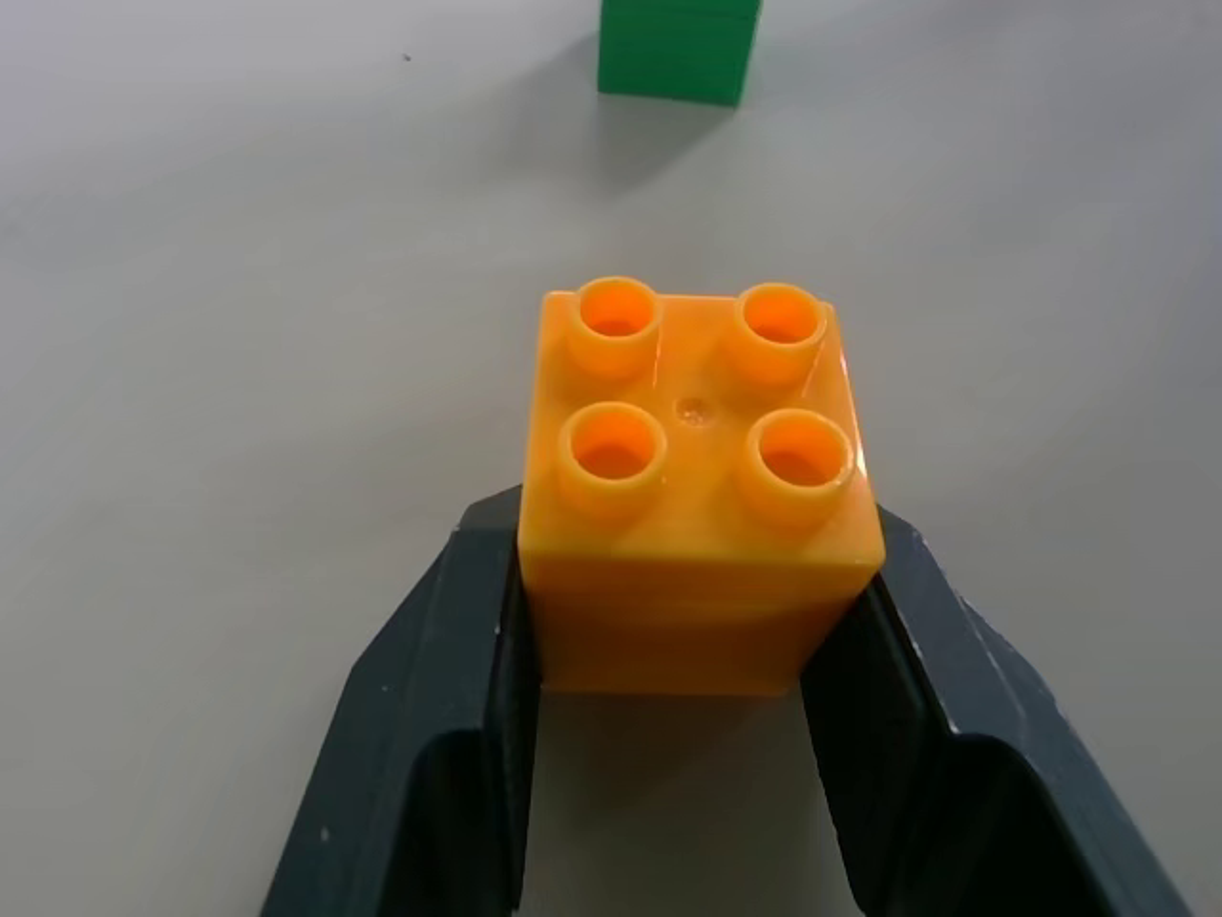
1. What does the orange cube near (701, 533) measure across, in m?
That'd be about 0.033 metres.
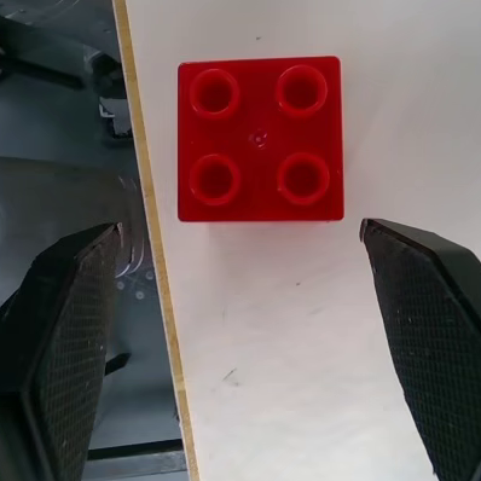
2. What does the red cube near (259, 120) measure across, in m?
That'd be about 0.034 metres.
